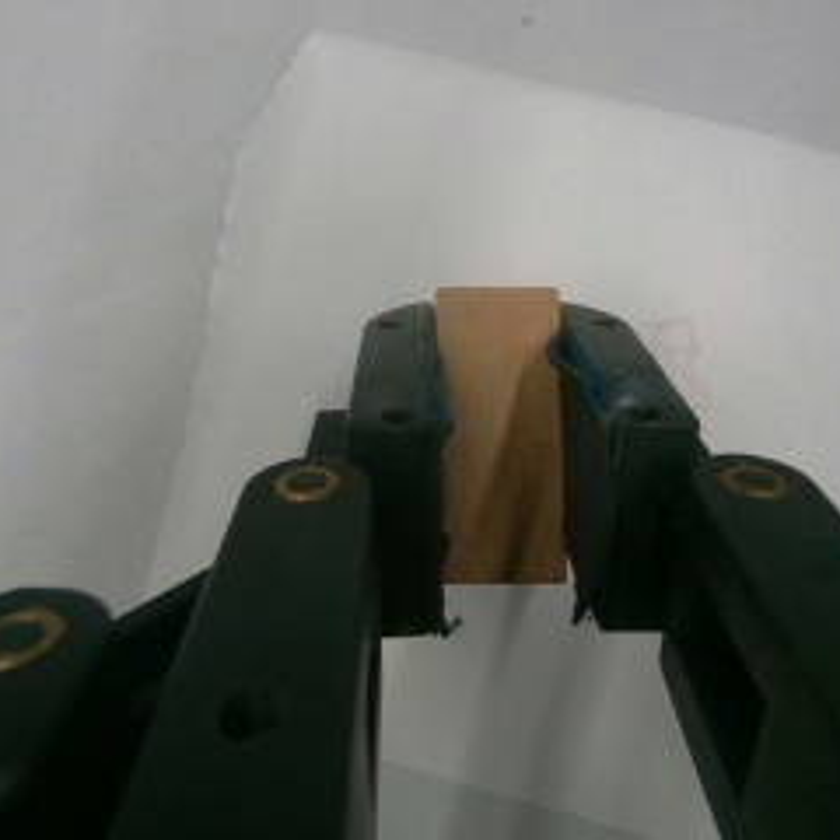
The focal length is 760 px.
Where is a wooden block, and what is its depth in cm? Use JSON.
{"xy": [495, 323], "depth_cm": 10.0}
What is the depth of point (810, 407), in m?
0.12
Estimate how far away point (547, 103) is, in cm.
12.4
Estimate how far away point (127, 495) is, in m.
0.12
